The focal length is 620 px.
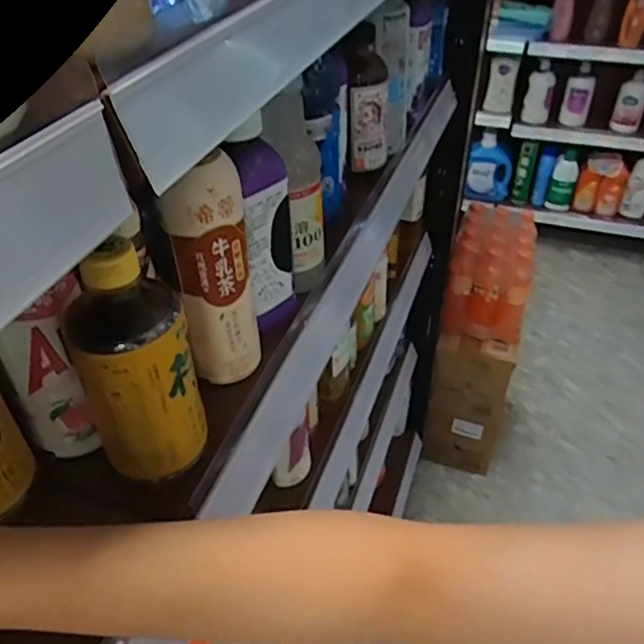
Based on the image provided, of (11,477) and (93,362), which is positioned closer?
(93,362)

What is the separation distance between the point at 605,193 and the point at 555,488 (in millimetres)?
1378

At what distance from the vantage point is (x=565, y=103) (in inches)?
99.57

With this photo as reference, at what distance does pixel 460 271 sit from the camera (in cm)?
145.9

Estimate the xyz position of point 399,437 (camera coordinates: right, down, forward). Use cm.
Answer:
(20.5, 30.5, 163.0)

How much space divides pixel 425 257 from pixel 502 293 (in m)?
0.258

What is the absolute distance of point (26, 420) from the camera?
40.5 cm

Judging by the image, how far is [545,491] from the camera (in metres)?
1.735

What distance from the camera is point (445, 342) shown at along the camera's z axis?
5.071ft

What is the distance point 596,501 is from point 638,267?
1230mm

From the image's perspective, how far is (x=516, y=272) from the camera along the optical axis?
4.660 ft

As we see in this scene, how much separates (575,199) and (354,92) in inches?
89.04

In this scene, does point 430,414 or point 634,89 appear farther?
point 634,89

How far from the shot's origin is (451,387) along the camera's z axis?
162.2 cm

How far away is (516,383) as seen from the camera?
2057 mm

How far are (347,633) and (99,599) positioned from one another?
0.407ft

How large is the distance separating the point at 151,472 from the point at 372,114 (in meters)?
0.489

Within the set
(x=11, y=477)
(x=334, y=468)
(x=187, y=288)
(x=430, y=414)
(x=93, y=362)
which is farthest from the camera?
(x=430, y=414)

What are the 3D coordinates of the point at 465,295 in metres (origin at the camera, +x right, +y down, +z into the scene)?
(0.345, -0.065, 1.481)

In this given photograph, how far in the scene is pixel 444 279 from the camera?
143.8cm

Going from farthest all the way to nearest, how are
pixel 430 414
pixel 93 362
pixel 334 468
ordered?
pixel 430 414 → pixel 334 468 → pixel 93 362

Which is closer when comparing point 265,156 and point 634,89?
point 265,156

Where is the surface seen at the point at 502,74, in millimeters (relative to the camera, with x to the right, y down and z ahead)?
(757, -1034, 2581)
